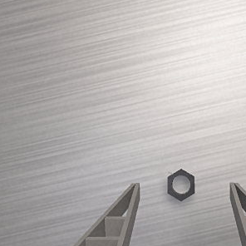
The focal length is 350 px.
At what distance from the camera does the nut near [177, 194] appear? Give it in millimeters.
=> 164 mm
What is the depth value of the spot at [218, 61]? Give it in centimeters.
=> 17.3 cm
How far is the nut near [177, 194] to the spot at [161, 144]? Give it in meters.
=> 0.026 m
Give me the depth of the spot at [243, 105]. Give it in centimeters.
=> 16.9 cm
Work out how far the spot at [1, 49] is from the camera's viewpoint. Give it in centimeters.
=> 19.7 cm
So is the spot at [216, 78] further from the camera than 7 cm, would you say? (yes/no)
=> yes
